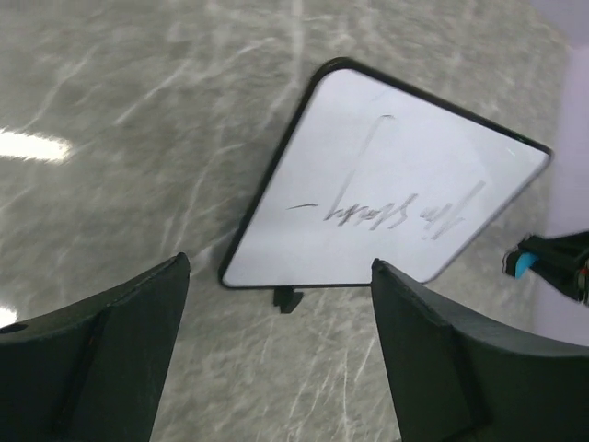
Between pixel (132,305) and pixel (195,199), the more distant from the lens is pixel (195,199).
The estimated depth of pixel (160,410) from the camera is 31 cm.
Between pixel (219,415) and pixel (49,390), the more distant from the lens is pixel (219,415).
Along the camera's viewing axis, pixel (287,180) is 25 cm out.
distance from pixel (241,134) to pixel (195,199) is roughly 7 cm
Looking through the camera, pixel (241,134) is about 34 cm away.
